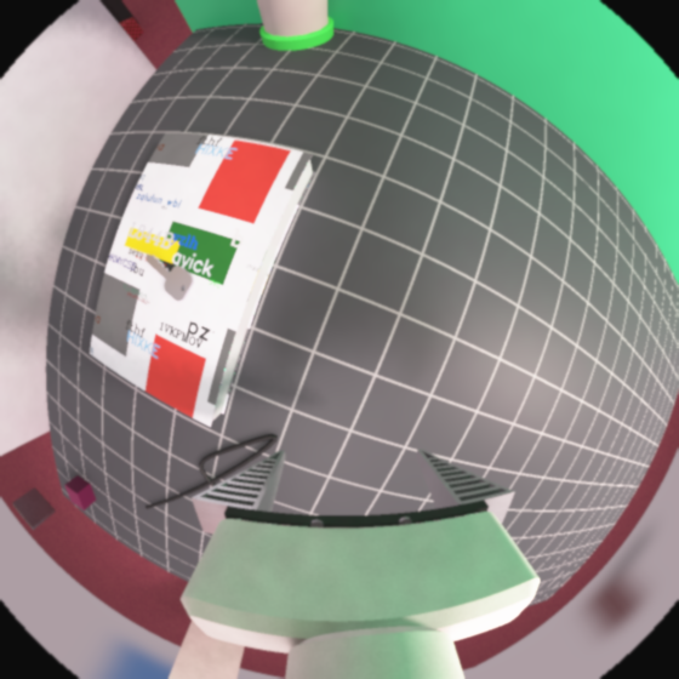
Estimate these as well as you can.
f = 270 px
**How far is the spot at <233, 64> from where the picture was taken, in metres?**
I'd say 0.173 metres.

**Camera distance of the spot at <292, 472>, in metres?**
About 0.226 metres from the camera.

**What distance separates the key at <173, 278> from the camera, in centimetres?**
17.2 centimetres.

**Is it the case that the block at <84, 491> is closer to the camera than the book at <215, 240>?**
Nope

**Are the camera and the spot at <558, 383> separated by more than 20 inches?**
Nope

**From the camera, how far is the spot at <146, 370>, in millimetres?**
It's about 183 millimetres away.

